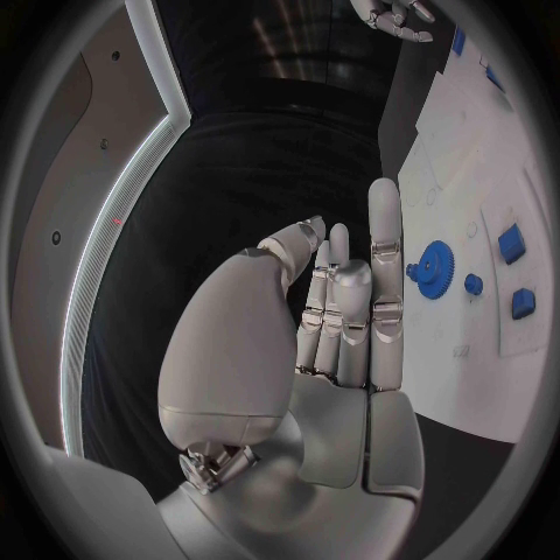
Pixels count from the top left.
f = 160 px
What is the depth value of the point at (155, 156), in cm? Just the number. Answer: 84.2
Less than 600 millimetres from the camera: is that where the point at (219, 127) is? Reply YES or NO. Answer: NO
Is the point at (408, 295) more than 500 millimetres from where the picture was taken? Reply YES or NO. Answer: NO
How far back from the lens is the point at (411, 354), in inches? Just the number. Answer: 7.1
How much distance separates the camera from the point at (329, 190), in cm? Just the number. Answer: 58.1
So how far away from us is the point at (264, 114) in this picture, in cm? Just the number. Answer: 78.1
